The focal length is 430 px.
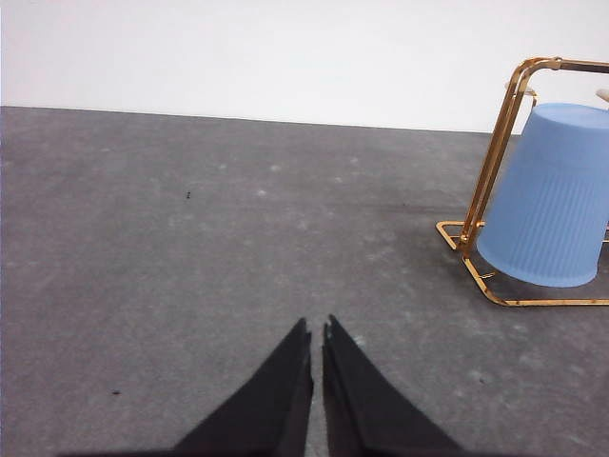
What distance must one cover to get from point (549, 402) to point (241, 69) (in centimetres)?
58.0

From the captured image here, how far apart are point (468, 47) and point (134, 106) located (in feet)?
1.703

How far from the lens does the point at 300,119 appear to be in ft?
2.299

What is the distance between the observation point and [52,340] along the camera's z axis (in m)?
0.271

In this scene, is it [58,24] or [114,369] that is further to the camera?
[58,24]

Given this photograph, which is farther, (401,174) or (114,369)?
(401,174)

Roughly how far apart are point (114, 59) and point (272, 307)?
512 mm

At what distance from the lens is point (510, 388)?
27.1 centimetres

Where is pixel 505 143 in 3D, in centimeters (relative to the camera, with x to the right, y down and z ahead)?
(14.8, -6.6, 34.1)

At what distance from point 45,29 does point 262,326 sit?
0.575m

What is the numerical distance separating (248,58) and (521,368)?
1.813ft

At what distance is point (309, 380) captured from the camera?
106mm

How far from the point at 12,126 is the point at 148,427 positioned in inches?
21.07

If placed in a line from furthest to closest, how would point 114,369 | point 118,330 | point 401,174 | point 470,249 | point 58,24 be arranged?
point 58,24 → point 401,174 → point 470,249 → point 118,330 → point 114,369

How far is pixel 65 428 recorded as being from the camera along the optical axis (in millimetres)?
221

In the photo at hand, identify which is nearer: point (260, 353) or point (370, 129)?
point (260, 353)

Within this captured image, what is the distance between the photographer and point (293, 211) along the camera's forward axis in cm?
44.5

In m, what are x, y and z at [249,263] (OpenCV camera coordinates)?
(-0.056, 0.030, 0.360)

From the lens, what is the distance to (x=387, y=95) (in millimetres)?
691

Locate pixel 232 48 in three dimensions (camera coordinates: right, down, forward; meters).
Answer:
(-0.124, -0.264, 0.638)

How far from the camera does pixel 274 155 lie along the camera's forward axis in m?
0.576

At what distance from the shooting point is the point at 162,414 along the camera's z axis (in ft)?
0.767

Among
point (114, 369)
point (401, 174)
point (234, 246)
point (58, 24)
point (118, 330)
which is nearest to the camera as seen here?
point (114, 369)
